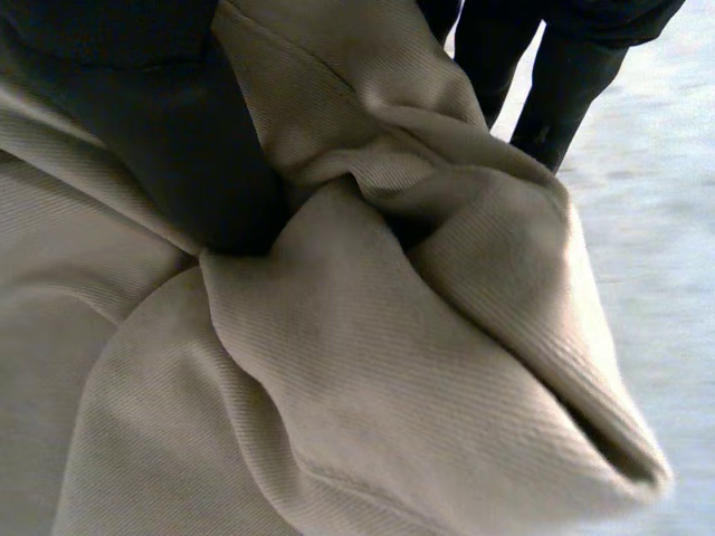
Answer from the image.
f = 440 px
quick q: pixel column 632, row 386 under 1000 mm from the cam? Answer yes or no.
yes
